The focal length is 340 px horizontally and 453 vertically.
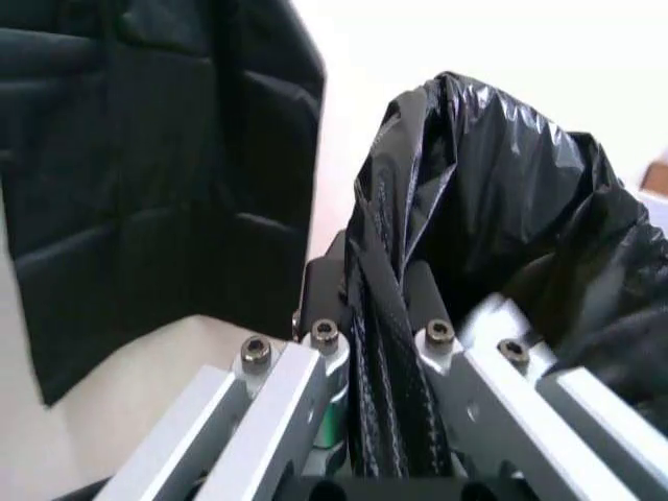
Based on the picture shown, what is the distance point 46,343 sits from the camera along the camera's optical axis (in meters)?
0.289

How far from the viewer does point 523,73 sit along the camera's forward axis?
667 mm

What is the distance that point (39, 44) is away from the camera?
24.0 centimetres

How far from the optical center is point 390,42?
19.06 inches

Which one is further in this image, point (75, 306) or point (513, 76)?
point (513, 76)

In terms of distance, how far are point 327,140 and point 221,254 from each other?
18.4cm

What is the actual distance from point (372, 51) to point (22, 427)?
53.3cm

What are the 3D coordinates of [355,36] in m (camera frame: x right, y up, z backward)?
(0.031, 0.217, -0.450)

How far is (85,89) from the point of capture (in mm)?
274

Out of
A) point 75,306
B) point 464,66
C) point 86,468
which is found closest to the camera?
point 75,306

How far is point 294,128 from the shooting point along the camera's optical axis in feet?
1.184

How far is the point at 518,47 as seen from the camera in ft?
2.128

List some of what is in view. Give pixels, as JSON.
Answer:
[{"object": "garbage bag", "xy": [491, 210]}]

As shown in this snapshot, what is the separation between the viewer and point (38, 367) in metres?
0.288

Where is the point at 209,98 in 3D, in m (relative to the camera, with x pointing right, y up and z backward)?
(-0.130, 0.123, -0.358)

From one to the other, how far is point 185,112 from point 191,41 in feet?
0.170

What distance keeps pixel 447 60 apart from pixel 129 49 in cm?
46.5
